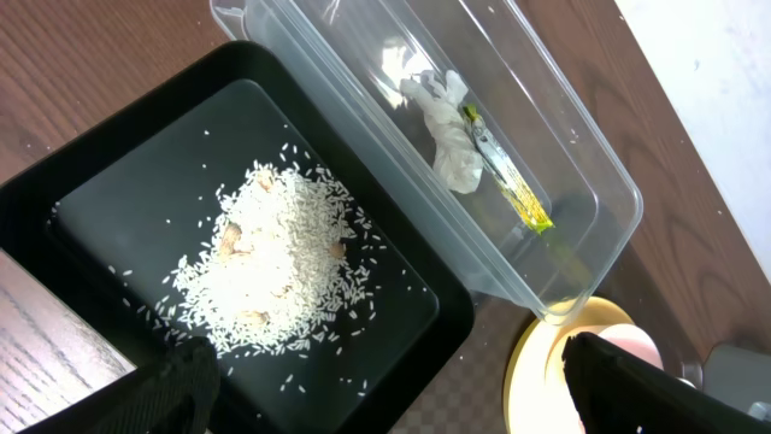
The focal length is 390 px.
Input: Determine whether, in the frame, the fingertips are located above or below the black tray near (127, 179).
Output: below
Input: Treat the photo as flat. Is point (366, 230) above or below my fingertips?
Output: above
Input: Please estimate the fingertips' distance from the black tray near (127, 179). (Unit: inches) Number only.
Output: 9.6
